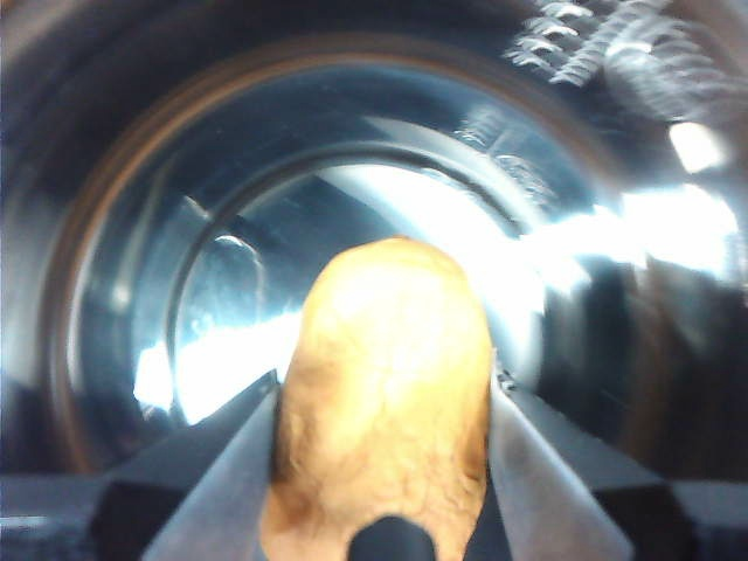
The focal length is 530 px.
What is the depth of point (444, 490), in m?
0.10
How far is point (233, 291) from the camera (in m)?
0.20
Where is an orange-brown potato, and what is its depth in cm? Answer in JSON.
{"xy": [382, 417], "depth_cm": 10.1}
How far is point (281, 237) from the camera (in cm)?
20.3
